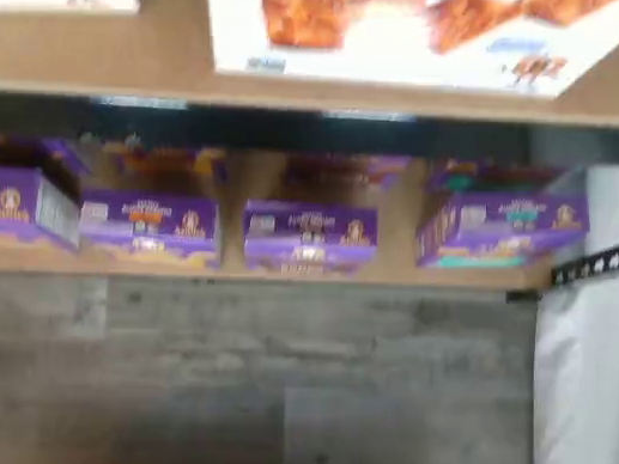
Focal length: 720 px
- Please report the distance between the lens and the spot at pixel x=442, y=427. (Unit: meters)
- 0.996 meters
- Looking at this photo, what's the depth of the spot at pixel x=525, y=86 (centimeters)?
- 29.4 centimeters
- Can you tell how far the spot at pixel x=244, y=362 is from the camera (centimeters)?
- 99.2 centimeters
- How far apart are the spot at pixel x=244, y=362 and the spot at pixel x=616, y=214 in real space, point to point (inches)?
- 21.3 inches
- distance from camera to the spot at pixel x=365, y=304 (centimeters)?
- 102.0 centimeters
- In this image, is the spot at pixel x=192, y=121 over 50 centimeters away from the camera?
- no
